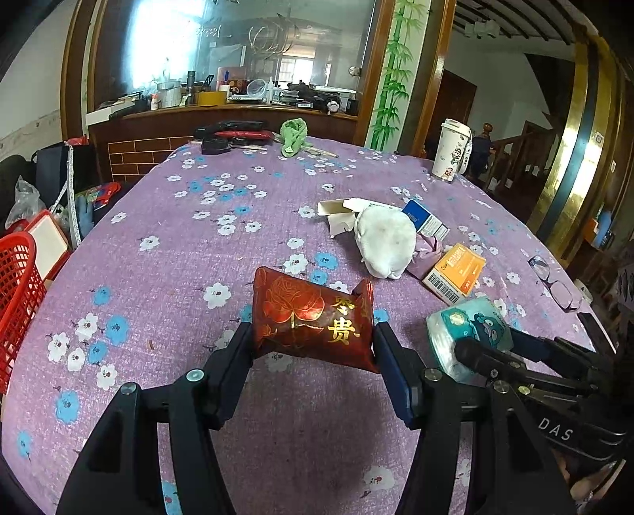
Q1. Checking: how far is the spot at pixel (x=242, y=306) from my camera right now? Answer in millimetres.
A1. 180 mm.

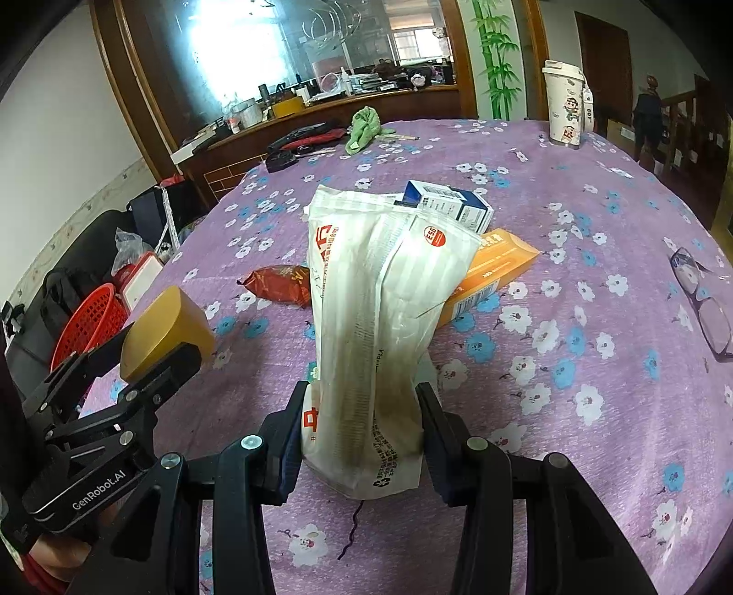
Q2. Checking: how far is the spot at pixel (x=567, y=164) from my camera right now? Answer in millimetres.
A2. 311 mm.

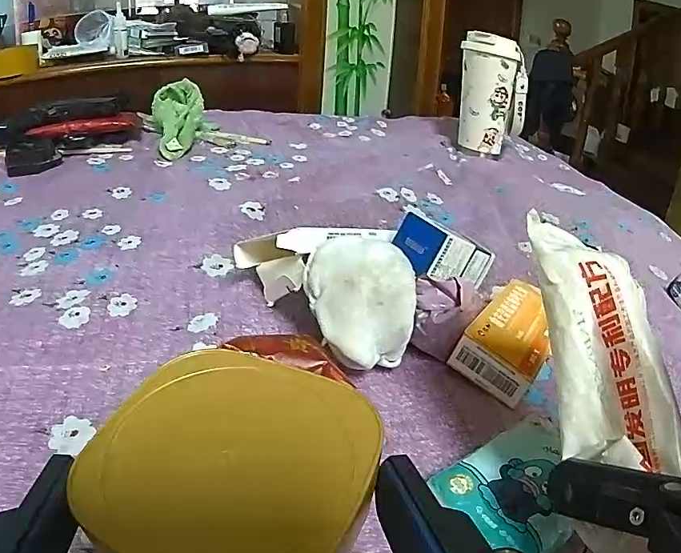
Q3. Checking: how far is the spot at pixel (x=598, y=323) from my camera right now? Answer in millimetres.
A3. 147 mm.

